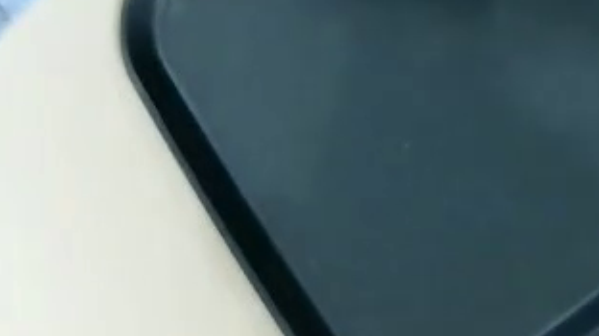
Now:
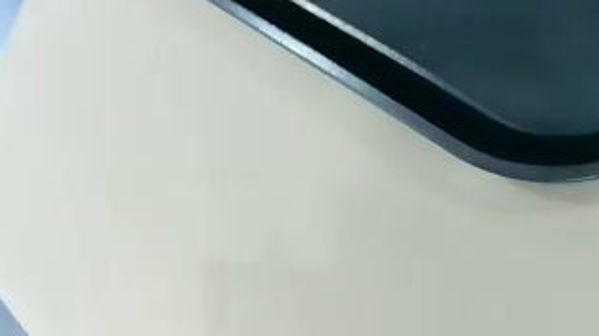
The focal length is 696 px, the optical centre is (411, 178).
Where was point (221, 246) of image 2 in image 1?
[112, 335]
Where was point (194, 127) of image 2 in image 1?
[121, 233]
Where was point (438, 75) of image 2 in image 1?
[311, 302]
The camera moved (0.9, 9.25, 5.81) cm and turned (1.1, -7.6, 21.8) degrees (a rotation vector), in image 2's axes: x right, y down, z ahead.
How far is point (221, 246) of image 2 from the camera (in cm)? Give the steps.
In image 1: (112, 335)
Lens distortion: too large to triangulate
Depth ≈ 25.2 cm
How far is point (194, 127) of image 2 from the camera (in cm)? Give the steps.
In image 1: (121, 233)
Lens distortion: too large to triangulate
Depth ≈ 26.1 cm
